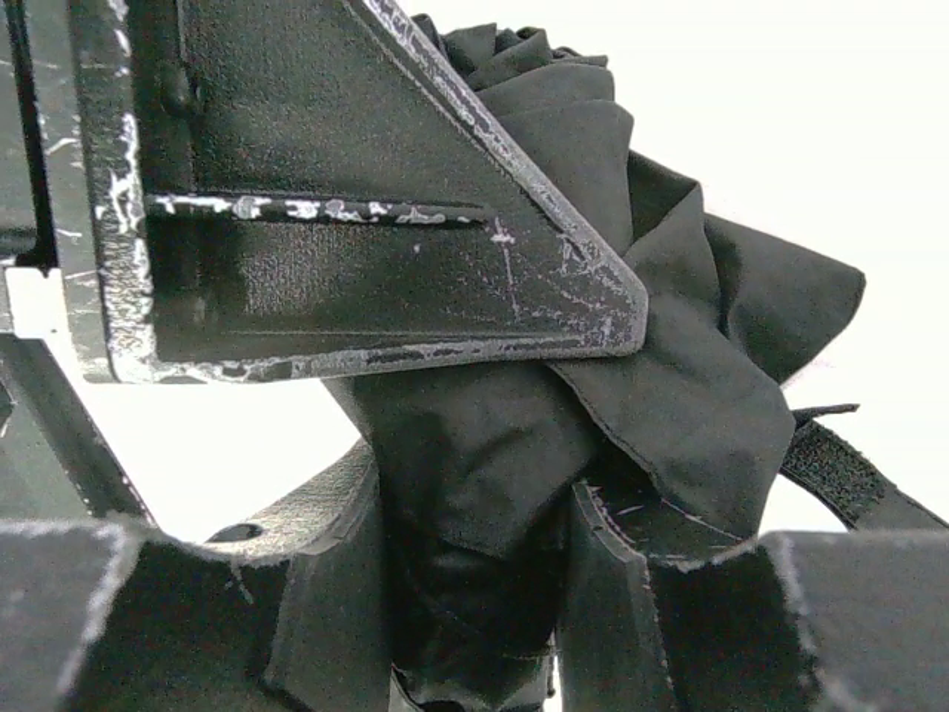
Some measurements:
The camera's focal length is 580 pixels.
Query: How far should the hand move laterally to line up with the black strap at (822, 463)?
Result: 8.5 cm right
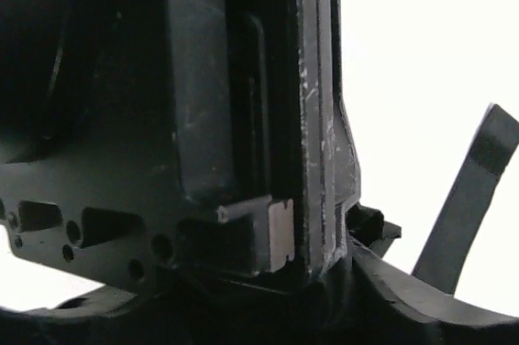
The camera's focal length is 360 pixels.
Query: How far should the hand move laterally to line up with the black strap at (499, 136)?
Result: 14.7 cm right
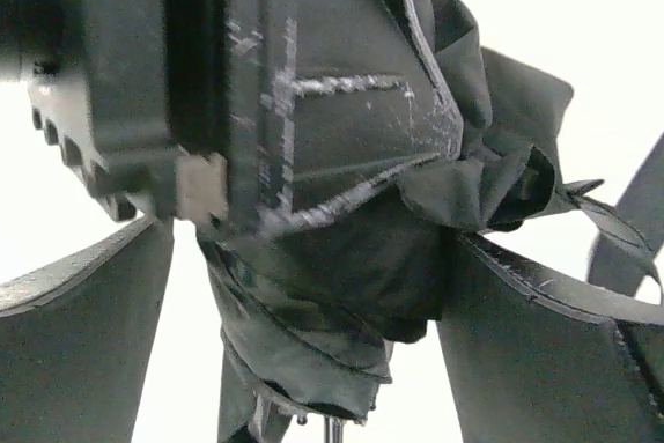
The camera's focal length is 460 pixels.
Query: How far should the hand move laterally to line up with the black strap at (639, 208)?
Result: 15.1 cm right
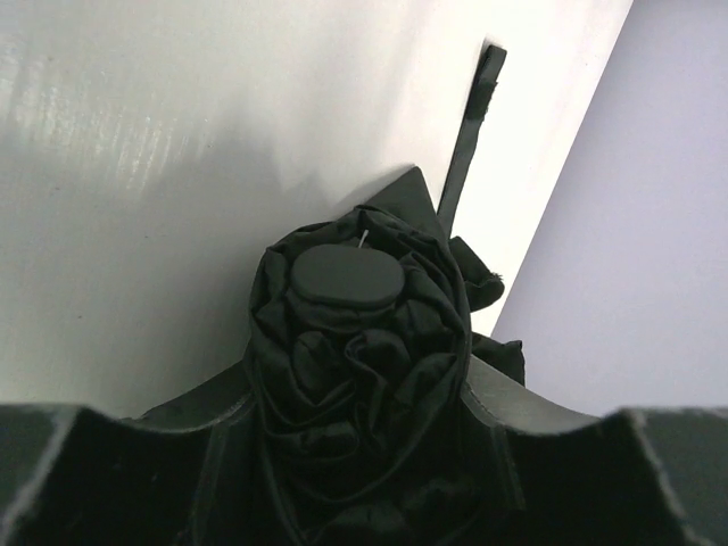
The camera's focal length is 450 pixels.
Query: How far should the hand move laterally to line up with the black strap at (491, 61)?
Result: 6.5 cm right
